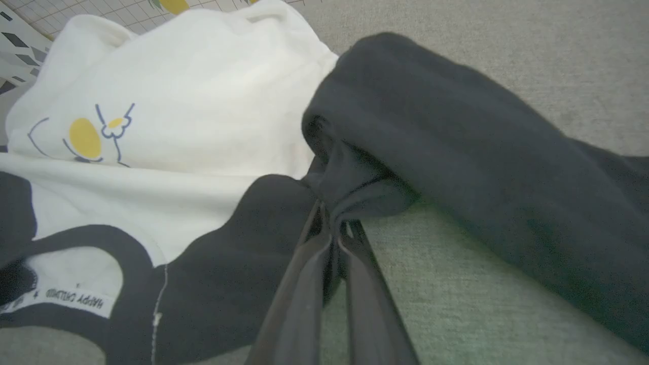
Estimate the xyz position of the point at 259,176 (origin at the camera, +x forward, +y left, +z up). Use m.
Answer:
(0.132, 0.034, 0.003)

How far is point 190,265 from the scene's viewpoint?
0.386 feet

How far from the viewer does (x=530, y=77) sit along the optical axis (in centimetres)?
13.3

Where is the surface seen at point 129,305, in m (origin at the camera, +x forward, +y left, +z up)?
(0.116, 0.093, -0.059)

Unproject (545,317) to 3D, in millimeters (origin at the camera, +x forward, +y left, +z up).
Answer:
(86, -79, -49)

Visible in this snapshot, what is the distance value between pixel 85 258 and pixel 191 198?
75 mm

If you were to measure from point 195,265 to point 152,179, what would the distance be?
2.05 inches

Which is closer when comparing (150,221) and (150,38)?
(150,221)

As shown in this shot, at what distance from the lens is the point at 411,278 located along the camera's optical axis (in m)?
0.102

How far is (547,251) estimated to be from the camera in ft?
0.294

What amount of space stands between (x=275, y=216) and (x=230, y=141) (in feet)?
0.164

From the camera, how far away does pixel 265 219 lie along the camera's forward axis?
0.389 ft

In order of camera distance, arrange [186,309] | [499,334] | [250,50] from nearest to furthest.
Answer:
[499,334]
[186,309]
[250,50]

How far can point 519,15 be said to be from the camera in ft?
0.527

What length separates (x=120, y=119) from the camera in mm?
138

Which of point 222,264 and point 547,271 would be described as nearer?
point 547,271

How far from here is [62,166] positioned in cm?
14.2

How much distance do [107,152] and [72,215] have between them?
0.044m

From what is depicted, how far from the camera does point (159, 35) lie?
0.515 ft

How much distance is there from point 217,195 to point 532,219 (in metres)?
0.135

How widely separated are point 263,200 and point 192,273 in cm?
4.8

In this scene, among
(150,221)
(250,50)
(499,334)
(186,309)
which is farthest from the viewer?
(250,50)
